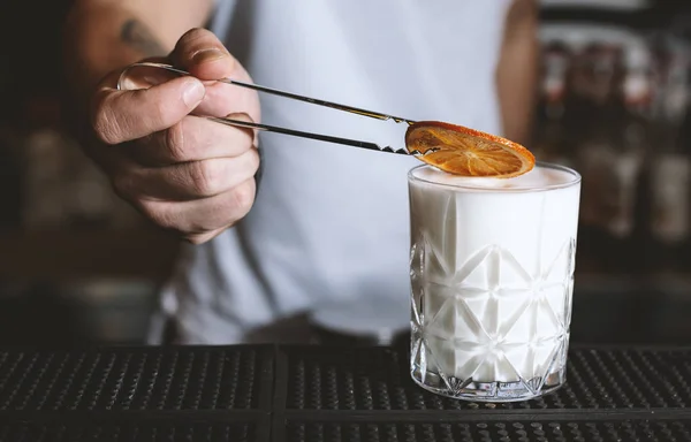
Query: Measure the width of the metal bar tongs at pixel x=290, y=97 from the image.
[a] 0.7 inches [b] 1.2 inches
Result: [a] 0.7 inches
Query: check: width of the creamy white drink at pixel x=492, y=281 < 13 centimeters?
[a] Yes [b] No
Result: [a] Yes
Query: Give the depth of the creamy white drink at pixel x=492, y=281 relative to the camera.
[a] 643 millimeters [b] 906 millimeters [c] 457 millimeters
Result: [a] 643 millimeters
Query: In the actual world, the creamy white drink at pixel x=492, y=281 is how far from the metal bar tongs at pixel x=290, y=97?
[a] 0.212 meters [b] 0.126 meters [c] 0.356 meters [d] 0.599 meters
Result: [b] 0.126 meters
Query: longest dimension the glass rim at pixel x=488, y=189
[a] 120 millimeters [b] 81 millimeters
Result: [b] 81 millimeters
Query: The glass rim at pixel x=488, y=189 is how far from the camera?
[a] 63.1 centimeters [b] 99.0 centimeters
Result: [a] 63.1 centimeters
